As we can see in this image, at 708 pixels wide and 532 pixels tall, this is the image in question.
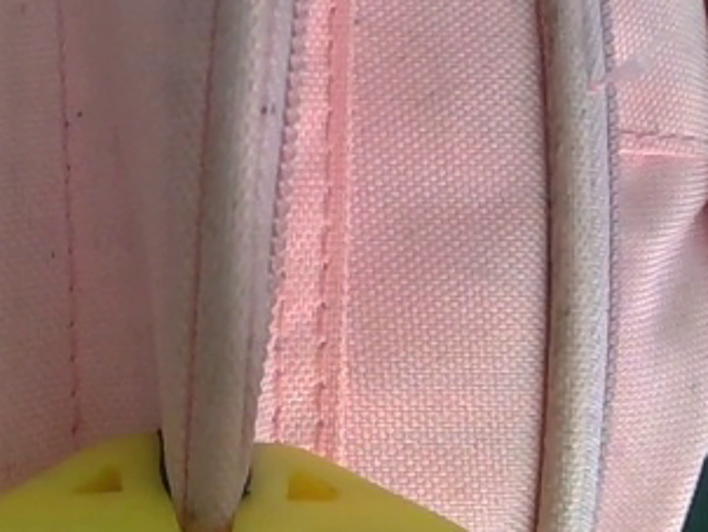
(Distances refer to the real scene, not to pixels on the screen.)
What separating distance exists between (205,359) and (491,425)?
4.3cm

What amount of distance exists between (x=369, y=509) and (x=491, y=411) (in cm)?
3.5

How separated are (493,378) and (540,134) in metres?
0.029

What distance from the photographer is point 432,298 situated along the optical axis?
108 mm

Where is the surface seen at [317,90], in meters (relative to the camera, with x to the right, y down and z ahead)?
(-0.004, -0.019, 0.097)

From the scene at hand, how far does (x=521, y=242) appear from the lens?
0.111m

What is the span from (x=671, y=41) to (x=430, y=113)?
0.040m

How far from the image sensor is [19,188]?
9.8cm

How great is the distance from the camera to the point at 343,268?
103 millimetres

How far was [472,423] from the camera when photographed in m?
0.111

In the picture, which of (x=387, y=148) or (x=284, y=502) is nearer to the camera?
(x=284, y=502)

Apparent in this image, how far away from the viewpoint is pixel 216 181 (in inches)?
3.14

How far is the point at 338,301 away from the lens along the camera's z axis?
10.2cm

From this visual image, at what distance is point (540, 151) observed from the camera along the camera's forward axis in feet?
0.365

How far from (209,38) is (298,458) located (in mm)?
40

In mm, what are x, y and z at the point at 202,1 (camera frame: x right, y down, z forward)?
(-14, -24, 81)

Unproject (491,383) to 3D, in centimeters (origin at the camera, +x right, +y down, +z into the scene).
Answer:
(1.5, 1.3, 11.1)

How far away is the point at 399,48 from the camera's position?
4.13 inches

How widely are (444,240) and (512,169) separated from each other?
1.2 cm
